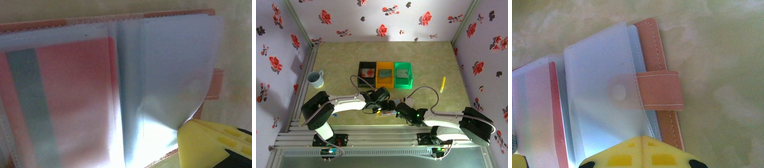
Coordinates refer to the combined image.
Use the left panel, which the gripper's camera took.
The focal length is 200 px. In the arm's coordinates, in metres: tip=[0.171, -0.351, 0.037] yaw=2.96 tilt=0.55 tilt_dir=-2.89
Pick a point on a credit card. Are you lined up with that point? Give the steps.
Credit card: pixel (69, 111)
Spot straight below the gripper: (89, 153)
Error right in the image ≈ -0.010 m
Error up in the image ≈ 0.027 m
Image right, in the arm's axes = (cos(yaw), sin(yaw)) = (cos(2.96), sin(2.96)) = (-0.984, 0.181)
Image up, in the arm's axes = (-sin(yaw), cos(yaw)) = (-0.181, -0.984)
Move = error right · image right + error up · image up = -0.010 · (-0.984, 0.181) + 0.027 · (-0.181, -0.984) = (0.005, -0.028) m
Goal = tip + move = (0.171, -0.351) + (0.005, -0.028) = (0.176, -0.379) m
Length of the move = √(0.005² + (-0.028)²) = 0.028 m
Lined up (within 0.02 m)? 0.028 ≥ 0.02, so no
